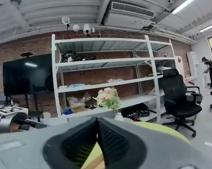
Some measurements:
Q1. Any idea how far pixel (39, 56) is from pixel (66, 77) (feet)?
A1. Approximately 3 feet.

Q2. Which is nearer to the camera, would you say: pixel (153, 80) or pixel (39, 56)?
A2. Pixel (39, 56) is closest.

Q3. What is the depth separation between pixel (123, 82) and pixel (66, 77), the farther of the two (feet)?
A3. It's 1 foot deeper.

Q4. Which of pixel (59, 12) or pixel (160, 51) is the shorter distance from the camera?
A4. Pixel (59, 12) is the nearer one.

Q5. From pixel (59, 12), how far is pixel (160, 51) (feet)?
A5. They're about 12 feet apart.

